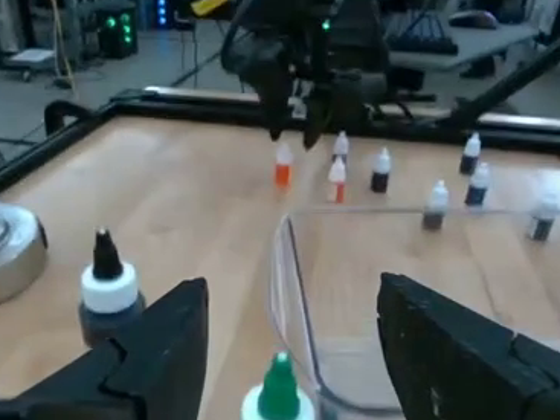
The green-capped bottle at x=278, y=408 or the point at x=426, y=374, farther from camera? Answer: the green-capped bottle at x=278, y=408
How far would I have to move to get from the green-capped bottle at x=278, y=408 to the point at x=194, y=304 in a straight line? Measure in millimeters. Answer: 103 millimeters
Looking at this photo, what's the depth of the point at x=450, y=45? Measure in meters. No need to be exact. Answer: 0.96 meters
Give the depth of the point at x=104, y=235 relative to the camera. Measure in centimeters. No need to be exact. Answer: 24 centimeters
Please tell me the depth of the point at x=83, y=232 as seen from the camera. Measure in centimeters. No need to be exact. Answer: 46 centimeters
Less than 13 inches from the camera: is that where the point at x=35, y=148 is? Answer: no
